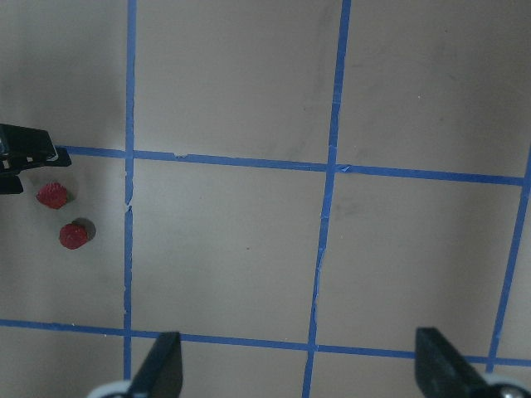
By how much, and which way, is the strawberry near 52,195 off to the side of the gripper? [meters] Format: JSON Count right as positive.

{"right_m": -0.265}

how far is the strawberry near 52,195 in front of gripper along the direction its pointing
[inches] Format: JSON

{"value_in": 11.5}

